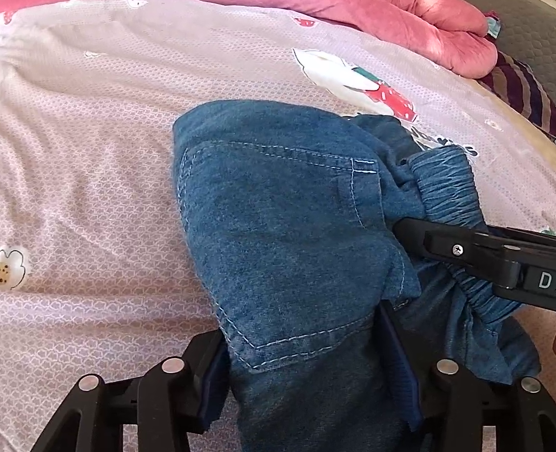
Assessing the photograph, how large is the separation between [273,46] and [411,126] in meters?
0.191

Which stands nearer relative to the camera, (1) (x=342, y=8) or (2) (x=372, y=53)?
(2) (x=372, y=53)

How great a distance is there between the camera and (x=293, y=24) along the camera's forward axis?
0.394 meters

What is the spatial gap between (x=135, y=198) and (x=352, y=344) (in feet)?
0.431

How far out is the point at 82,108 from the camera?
0.181 metres

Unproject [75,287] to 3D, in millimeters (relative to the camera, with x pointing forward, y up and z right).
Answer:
(113, -27, -95)

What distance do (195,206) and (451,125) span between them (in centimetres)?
36.4

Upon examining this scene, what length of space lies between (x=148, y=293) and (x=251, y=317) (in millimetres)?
66

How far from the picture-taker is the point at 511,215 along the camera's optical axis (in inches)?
9.08

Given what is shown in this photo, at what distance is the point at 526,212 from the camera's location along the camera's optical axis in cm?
24.5

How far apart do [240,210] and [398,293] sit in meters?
0.064

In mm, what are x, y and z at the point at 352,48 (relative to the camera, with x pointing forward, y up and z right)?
(388, 275, 106)

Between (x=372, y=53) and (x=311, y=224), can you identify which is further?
(x=372, y=53)

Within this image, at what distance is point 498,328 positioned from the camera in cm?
10.9

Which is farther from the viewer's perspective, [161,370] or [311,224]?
[311,224]

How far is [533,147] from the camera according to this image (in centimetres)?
39.3

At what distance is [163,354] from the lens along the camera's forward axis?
0.346 ft

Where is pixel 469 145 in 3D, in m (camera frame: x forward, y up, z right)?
(0.311, 0.105, 0.238)

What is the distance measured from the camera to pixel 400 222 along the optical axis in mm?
124

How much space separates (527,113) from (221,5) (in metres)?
0.985

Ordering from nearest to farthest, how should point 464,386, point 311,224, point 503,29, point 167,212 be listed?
point 464,386
point 311,224
point 167,212
point 503,29

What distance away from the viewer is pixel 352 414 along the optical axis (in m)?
0.078

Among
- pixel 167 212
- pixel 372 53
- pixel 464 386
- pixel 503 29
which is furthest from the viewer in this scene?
pixel 503 29
